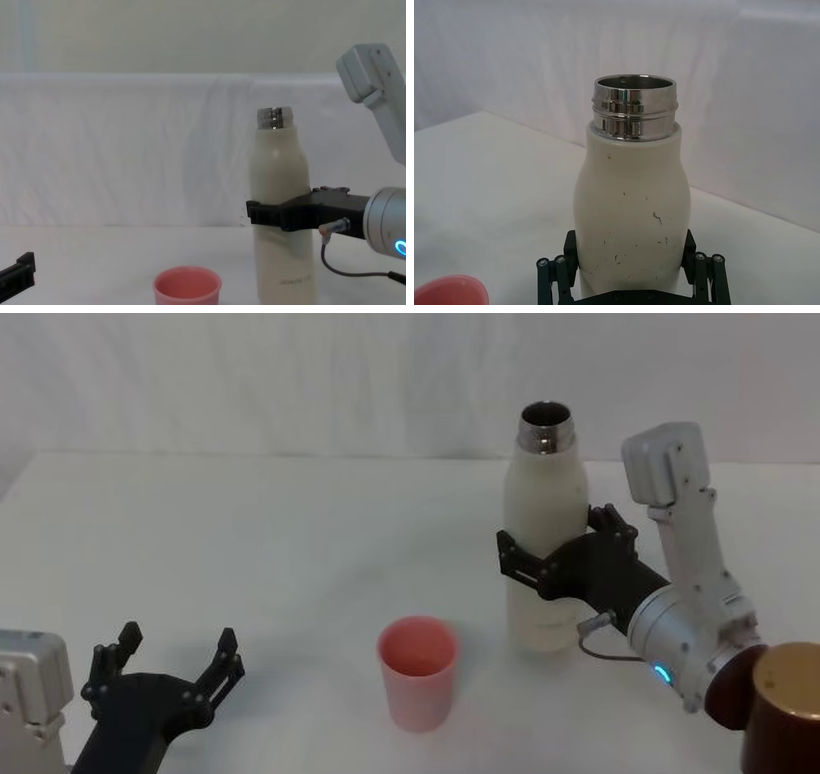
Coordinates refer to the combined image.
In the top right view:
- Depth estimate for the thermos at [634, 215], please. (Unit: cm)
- About 12.1 centimeters from the camera.
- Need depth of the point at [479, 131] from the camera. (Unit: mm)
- 616 millimeters or so.
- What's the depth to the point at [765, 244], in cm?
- Its depth is about 35.6 centimeters.
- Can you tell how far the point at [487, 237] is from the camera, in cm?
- Somewhere near 34.1 centimeters.
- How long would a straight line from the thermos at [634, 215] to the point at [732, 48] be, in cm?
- It comes to 30.0 centimeters.
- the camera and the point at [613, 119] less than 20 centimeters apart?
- Yes
